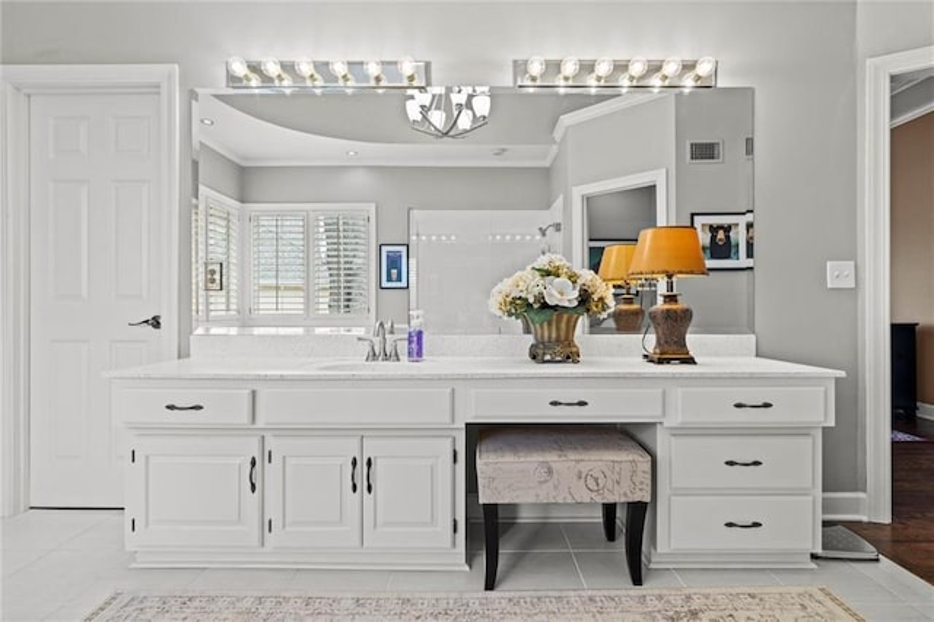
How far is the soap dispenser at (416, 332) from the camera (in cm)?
277.1
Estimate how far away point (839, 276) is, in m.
2.854
